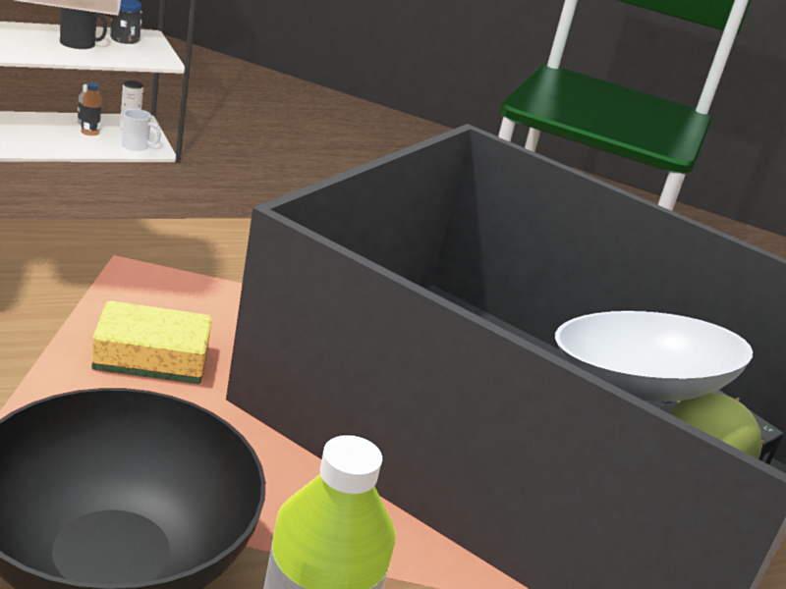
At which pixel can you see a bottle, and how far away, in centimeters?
[335, 525], 54.1 centimeters

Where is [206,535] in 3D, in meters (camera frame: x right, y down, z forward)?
(-0.120, 0.156, 0.688)

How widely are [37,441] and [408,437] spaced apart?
246 mm

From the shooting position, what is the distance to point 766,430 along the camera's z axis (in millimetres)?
805

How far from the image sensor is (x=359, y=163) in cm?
307.3

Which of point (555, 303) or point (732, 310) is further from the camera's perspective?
point (555, 303)

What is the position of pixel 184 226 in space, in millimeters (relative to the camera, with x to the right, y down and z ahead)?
(-209, -68, 1066)

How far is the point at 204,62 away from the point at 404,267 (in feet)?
9.011

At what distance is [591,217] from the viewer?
0.931 metres

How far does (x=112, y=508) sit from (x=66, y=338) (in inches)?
8.18

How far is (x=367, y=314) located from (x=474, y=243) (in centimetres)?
30.8

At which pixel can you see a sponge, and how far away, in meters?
[151,343], 0.827 meters

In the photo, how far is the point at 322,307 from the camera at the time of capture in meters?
0.745

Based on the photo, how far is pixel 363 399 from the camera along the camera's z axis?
29.59 inches

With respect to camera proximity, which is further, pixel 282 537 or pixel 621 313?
pixel 621 313

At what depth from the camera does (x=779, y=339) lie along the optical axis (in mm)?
871

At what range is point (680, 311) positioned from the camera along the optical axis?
913mm

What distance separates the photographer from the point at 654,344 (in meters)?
0.784
